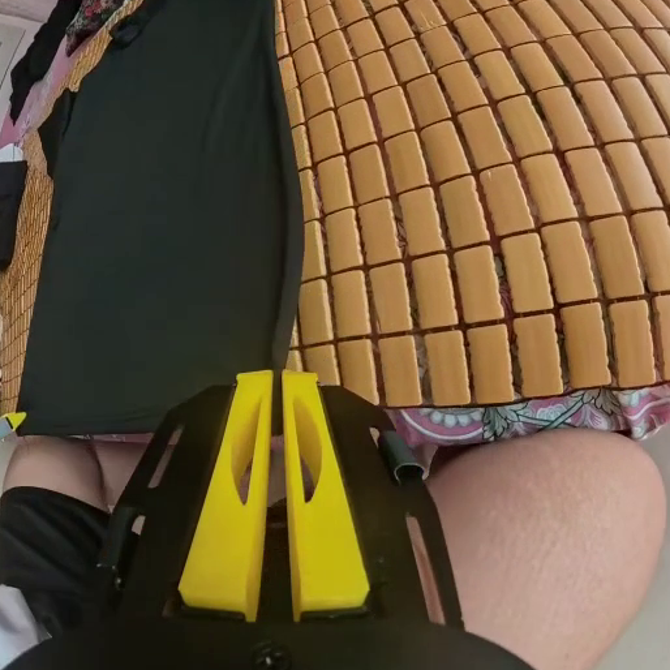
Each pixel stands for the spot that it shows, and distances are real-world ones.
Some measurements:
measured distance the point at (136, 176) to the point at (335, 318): 29 centimeters.
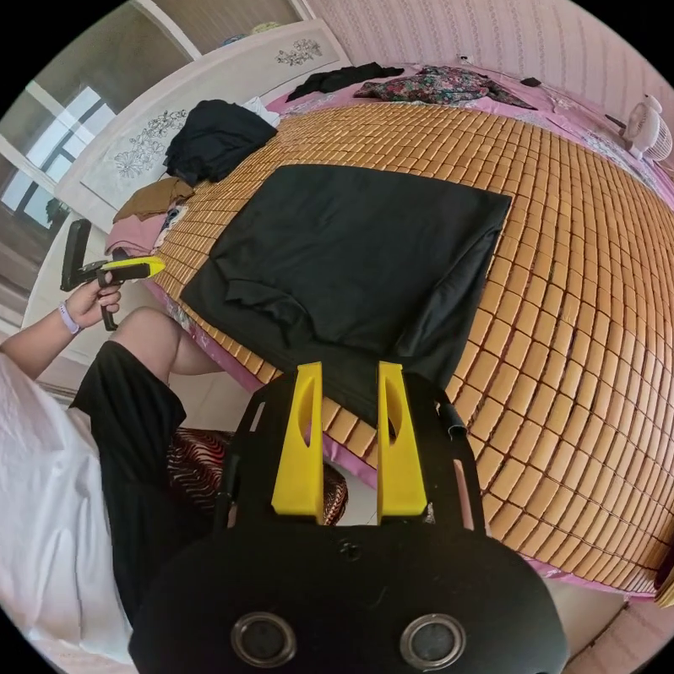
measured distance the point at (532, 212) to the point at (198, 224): 72 centimeters.
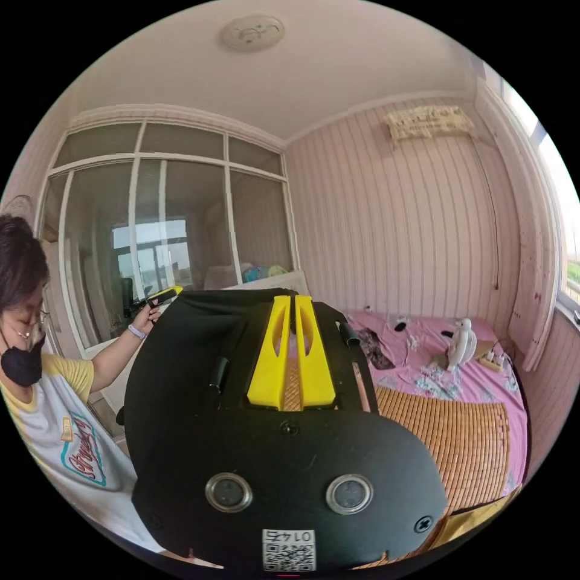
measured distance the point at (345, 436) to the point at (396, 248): 195 centimeters.
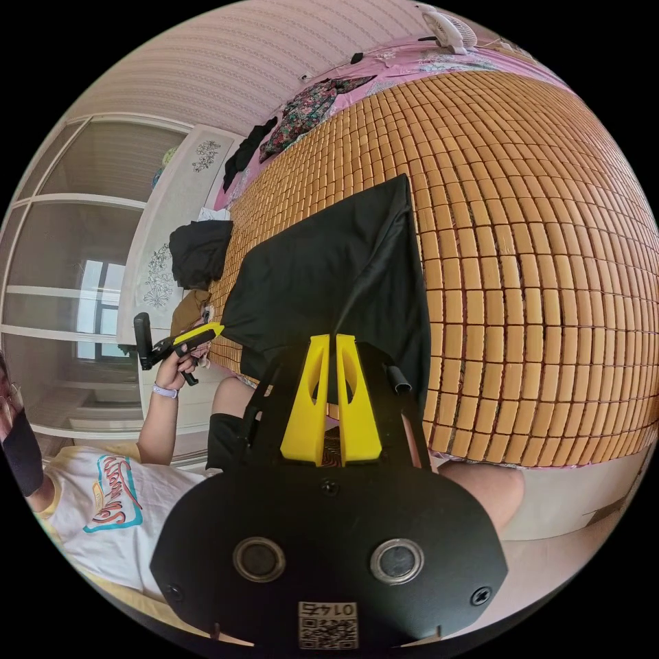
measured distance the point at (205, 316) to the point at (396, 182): 88 centimeters.
